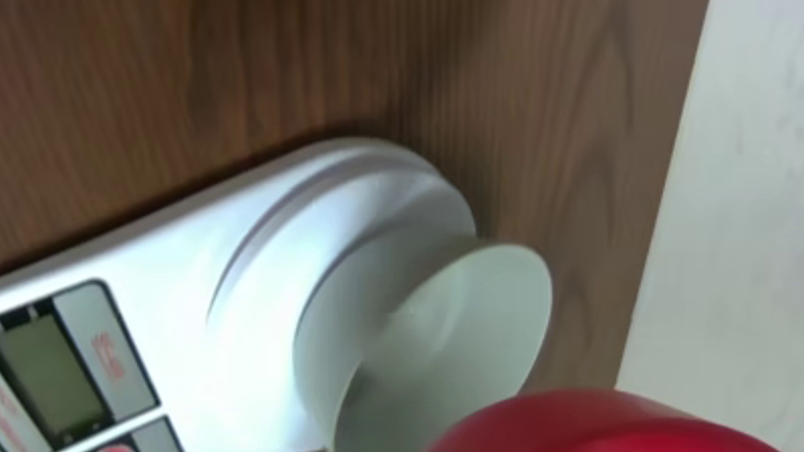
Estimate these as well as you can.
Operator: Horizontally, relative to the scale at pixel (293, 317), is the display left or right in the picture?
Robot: Left
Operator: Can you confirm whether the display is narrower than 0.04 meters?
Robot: Yes
